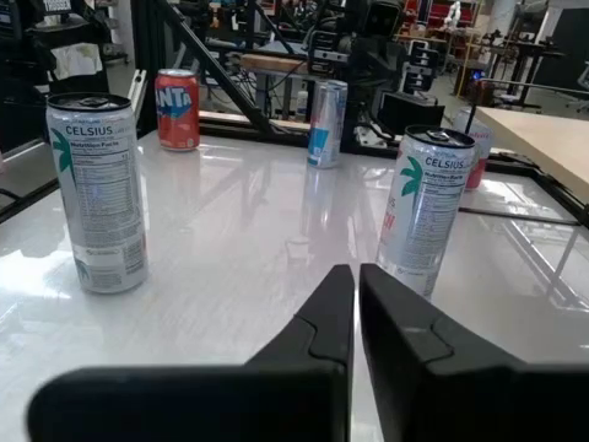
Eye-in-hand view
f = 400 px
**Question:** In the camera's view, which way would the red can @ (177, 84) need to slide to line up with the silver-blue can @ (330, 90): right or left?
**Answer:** Right.

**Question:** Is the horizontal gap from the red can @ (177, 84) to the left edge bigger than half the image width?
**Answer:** No.

